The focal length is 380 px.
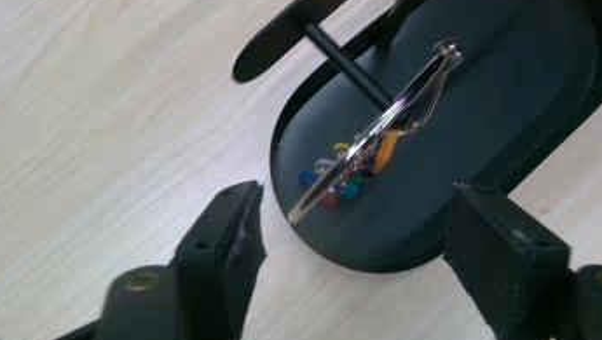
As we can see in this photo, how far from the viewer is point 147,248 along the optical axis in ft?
0.922

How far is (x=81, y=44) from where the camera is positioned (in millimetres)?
301

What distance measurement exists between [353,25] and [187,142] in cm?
15.8

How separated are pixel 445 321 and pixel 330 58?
0.238 m

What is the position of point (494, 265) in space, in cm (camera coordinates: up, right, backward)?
(-2.0, 4.1, -7.8)

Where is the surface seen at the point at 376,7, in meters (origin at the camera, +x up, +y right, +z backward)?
(0.129, 0.060, -0.304)

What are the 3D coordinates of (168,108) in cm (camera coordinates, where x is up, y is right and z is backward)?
(4.6, -10.0, -29.4)

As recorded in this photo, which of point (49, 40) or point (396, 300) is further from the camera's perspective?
point (49, 40)

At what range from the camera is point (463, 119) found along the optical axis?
29.0 cm

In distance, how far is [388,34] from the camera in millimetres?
278

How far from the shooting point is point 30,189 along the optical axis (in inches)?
11.34

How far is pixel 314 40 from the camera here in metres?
0.110

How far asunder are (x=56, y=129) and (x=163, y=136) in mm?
80

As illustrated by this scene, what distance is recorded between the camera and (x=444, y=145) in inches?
11.34

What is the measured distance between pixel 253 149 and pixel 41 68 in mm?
173

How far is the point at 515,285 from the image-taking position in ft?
0.230

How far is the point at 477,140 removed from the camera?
0.288 m

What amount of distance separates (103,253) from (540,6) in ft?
1.276

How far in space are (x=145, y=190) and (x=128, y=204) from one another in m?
0.016
